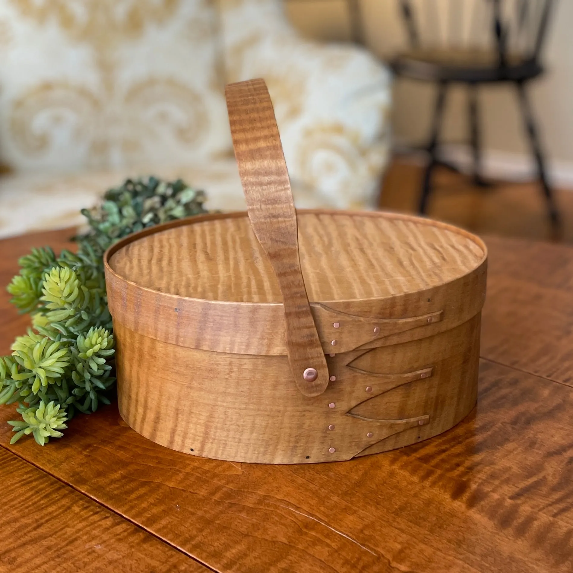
From the lens, the curved wooden handle at (275, 223) is about 770 millimeters away.
The artificial succulent sprig at (78, 310) is at a depth of 884 millimeters.
The distance from the camera to the green succulent plant at (40, 359) is 849 millimeters.
Between the chair leg at (538, 156) and the point at (181, 233), the object deeper in the scene is the chair leg at (538, 156).
Of the pair the point at (438, 407) and the chair seat at (464, 65), the one farther out is the chair seat at (464, 65).
